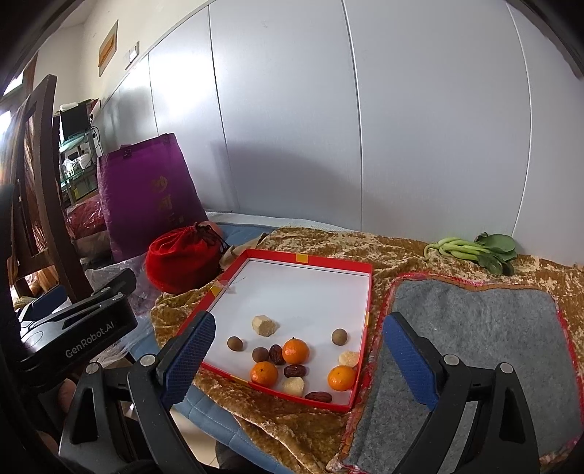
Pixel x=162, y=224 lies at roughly 18.2 inches from the camera.
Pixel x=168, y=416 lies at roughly 1.7 inches from the camera.
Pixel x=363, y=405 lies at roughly 8.1 inches from the camera.
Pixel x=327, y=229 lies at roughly 21.6 inches from the camera.
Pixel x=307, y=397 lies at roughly 8.9 inches from the camera.
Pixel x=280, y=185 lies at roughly 22.8 inches from the camera.
